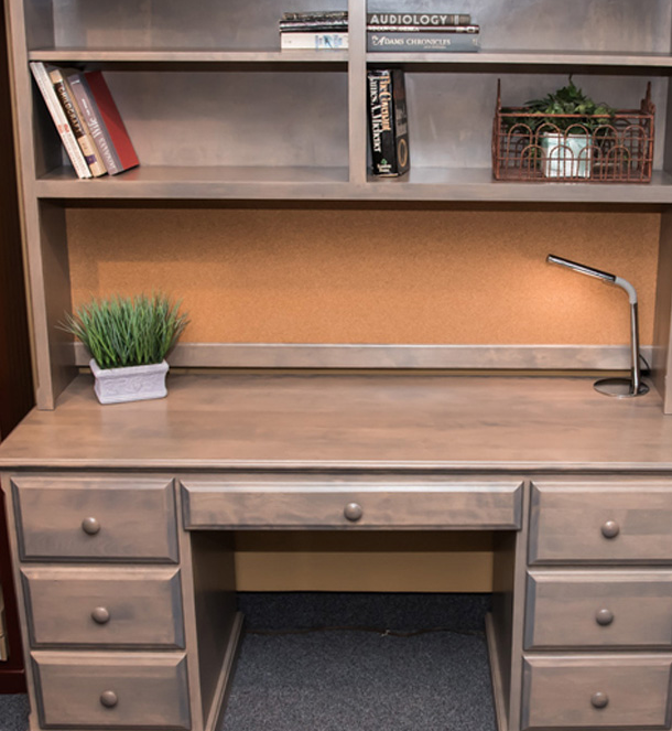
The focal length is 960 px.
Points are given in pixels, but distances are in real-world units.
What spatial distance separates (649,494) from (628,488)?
0.15 ft

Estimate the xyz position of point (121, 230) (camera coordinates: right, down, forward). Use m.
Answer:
(-0.57, -0.36, 2.56)

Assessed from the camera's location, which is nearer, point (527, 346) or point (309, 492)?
point (309, 492)

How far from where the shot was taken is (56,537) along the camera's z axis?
7.06 ft

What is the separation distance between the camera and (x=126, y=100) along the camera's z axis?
8.05 feet

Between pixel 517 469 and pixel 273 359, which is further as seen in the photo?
pixel 273 359

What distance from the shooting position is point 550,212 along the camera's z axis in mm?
2508

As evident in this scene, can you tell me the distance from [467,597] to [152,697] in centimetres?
101

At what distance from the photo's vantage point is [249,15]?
2.38 meters

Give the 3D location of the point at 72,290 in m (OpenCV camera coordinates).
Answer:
(-0.71, -0.20, 2.60)

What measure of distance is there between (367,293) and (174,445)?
72 centimetres

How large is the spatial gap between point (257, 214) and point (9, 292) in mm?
665

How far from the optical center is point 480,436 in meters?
2.20

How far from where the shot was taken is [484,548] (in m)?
2.81

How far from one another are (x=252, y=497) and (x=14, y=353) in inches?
32.8

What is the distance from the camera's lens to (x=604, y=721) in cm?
225

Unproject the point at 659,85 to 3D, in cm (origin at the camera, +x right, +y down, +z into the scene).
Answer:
(81, -70, 238)

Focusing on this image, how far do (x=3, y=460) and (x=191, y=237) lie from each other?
0.79 meters

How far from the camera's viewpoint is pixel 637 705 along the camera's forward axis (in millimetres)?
2235

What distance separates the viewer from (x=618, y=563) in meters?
2.14

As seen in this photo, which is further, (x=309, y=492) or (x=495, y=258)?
(x=495, y=258)
